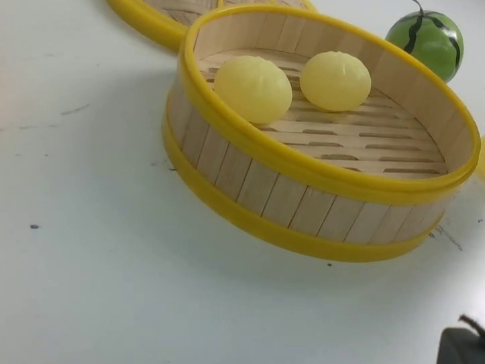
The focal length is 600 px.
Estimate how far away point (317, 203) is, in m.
0.36
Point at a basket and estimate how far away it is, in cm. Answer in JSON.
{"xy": [334, 183], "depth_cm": 34.6}
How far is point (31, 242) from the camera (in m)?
0.33
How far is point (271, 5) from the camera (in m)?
0.48
